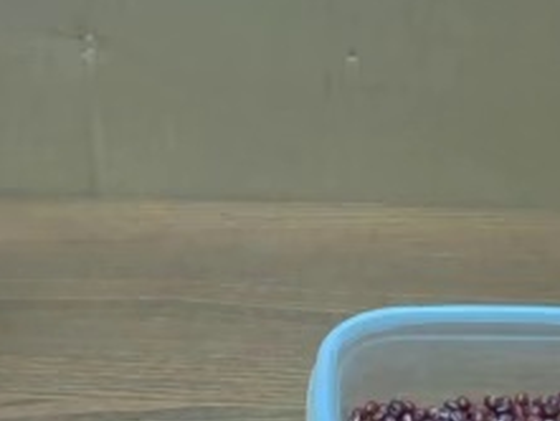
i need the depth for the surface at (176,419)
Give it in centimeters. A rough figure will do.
40 centimeters
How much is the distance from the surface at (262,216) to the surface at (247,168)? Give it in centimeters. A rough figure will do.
4 centimeters
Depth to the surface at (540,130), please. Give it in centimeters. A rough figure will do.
60 centimeters
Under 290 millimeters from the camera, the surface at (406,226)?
no
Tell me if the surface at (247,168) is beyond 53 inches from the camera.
no
